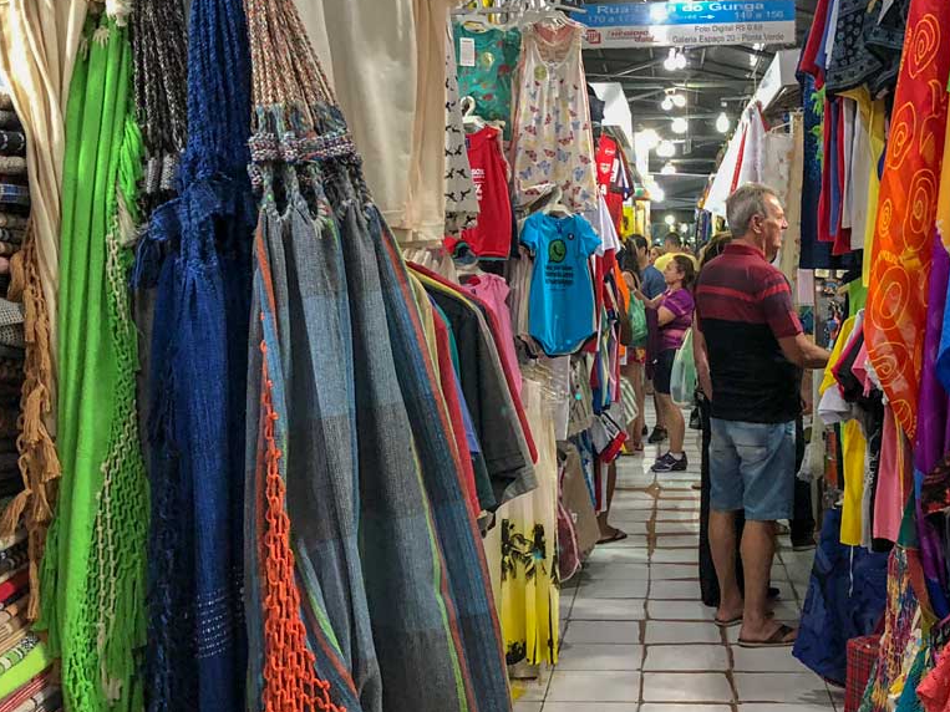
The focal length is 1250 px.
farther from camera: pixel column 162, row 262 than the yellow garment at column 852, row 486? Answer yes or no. No.
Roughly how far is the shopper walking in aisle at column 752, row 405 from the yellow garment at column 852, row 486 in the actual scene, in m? 1.5
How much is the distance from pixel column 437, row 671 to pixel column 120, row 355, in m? 0.7
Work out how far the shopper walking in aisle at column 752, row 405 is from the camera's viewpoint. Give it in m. 4.7
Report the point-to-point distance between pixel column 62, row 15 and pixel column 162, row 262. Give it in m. 0.4
